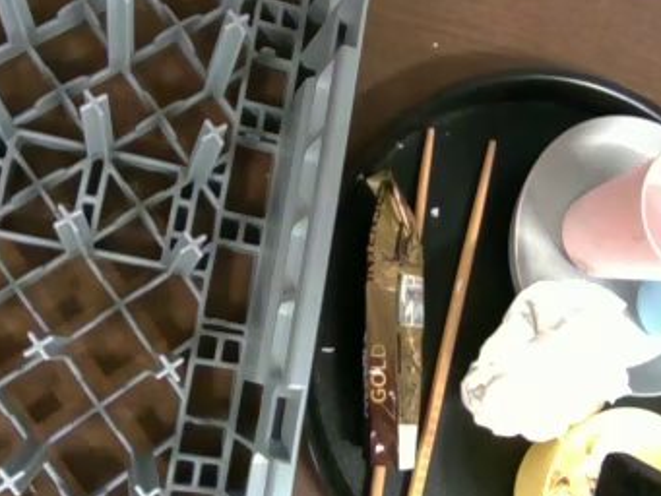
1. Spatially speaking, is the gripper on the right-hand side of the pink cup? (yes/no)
no
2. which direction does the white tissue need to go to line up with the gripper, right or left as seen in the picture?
left
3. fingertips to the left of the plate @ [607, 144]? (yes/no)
yes
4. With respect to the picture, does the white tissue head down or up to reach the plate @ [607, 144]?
up
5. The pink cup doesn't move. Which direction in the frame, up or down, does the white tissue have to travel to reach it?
up
